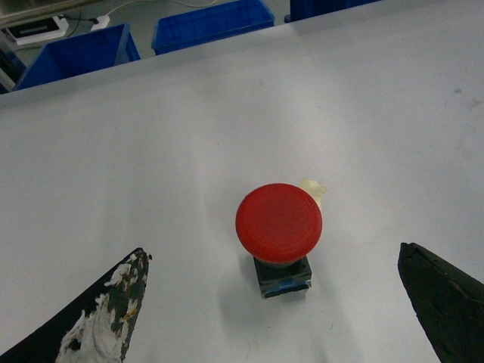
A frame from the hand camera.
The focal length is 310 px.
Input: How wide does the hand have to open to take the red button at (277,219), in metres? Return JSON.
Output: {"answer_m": 0.037}
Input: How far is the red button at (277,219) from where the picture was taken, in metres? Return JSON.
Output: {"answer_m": 0.130}
